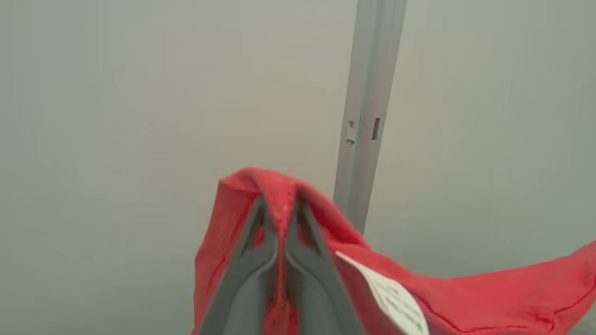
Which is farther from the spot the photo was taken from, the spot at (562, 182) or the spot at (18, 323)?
The spot at (562, 182).
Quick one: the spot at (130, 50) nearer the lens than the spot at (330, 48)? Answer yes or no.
Yes.
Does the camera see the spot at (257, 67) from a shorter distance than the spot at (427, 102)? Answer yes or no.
Yes.
